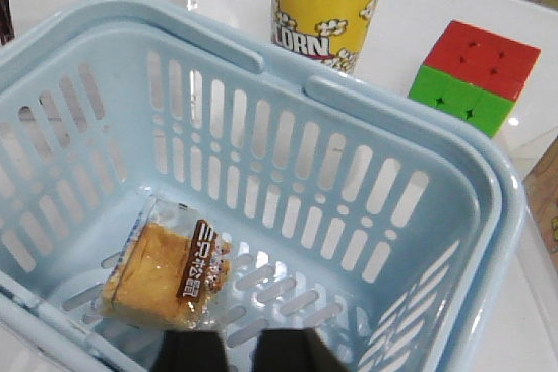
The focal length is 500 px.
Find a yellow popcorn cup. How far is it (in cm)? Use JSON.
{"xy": [319, 24], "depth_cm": 45.5}
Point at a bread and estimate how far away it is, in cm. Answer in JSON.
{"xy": [167, 275], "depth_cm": 38.1}
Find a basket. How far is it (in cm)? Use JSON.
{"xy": [365, 113], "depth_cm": 30.4}
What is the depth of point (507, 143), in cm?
52.7
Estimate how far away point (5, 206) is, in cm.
35.4
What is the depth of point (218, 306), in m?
0.42
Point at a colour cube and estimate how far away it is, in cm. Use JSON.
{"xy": [476, 74], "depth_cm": 45.3}
